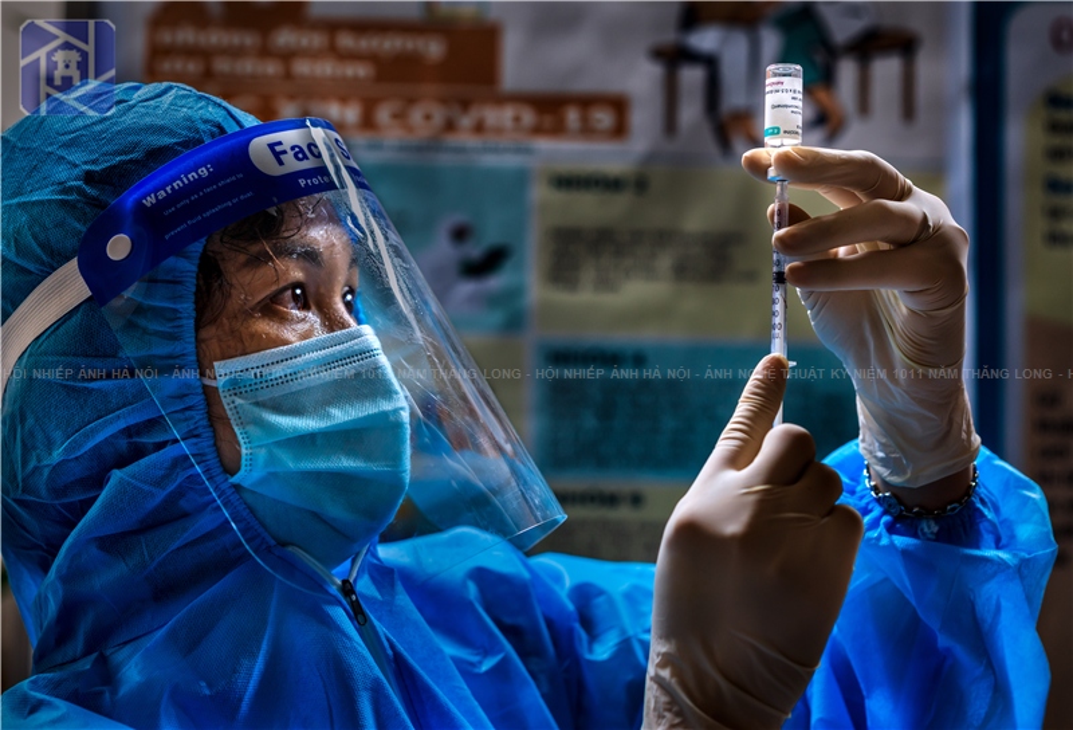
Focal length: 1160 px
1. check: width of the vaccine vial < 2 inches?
yes
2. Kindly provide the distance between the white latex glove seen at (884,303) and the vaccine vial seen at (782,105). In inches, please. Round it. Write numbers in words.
five inches
